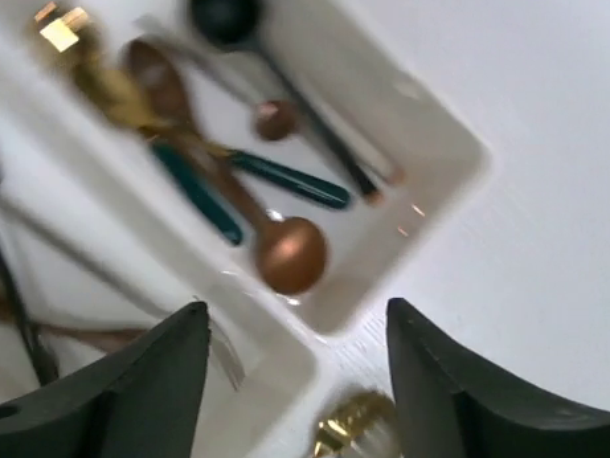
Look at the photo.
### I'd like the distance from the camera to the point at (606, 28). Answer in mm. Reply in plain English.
In this image, the depth of the point at (606, 28) is roughly 411 mm.

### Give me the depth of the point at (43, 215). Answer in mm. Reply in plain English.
From the viewpoint of this photo, the point at (43, 215) is 311 mm away.

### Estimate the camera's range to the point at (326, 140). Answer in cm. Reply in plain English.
The estimated depth of the point at (326, 140) from the camera is 33.6 cm.

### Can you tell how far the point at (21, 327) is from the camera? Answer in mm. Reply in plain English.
The camera is separated from the point at (21, 327) by 289 mm.

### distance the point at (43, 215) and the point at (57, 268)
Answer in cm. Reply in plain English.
The distance from the point at (43, 215) to the point at (57, 268) is 3.3 cm.

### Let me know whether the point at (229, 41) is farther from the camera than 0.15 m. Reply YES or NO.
YES.

